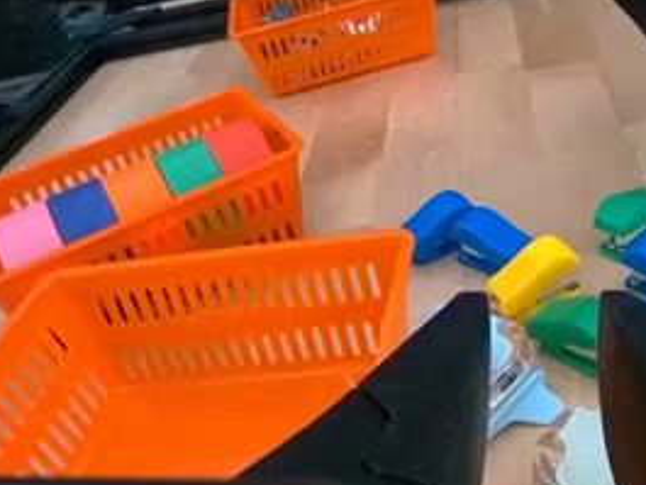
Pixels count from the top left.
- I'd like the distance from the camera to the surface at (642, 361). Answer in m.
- around 0.080m
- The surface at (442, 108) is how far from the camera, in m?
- around 0.516m
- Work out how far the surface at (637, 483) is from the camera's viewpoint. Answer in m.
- around 0.083m
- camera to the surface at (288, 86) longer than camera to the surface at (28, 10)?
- no
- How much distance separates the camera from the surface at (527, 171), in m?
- around 0.419m
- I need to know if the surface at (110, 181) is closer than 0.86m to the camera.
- yes
